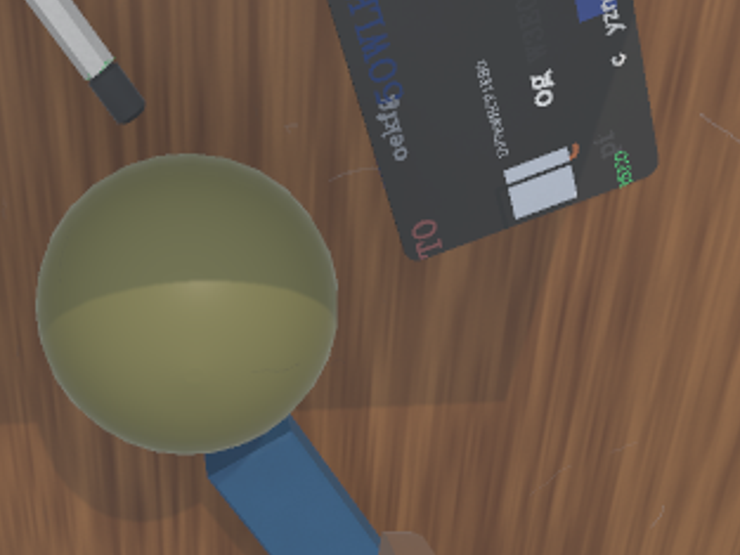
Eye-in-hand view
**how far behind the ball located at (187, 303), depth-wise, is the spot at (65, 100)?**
Approximately 3.4 centimetres.

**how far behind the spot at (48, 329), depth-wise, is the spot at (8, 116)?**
Approximately 2.4 centimetres.

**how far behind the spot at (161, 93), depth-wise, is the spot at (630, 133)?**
Approximately 2.9 centimetres.

